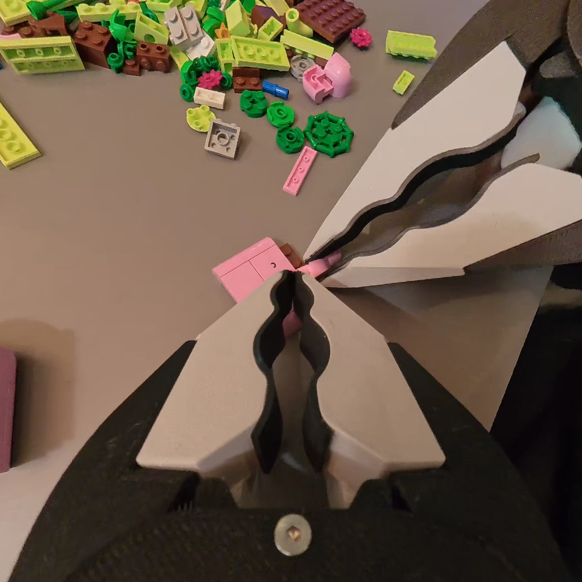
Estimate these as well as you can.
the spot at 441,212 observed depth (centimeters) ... 19.1
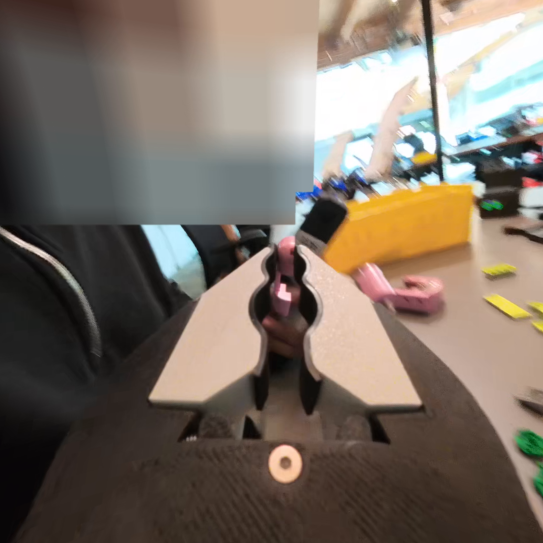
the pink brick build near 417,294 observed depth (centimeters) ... 31.7
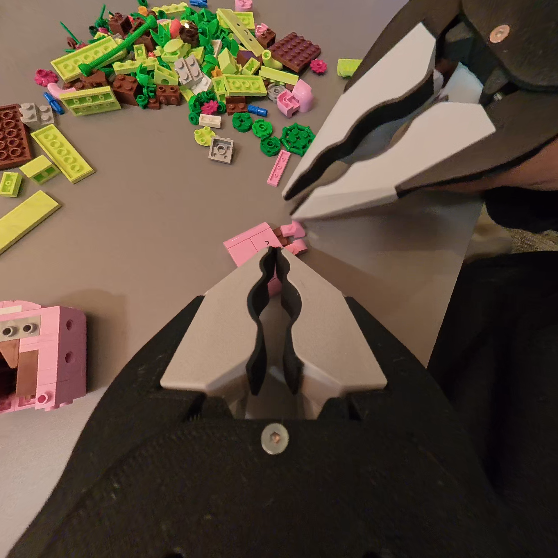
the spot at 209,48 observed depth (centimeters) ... 18.2
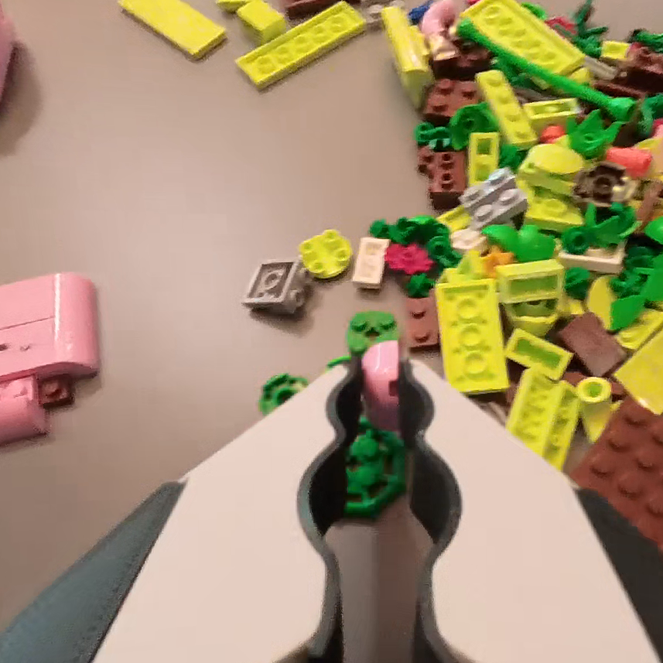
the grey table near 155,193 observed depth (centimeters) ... 22.7
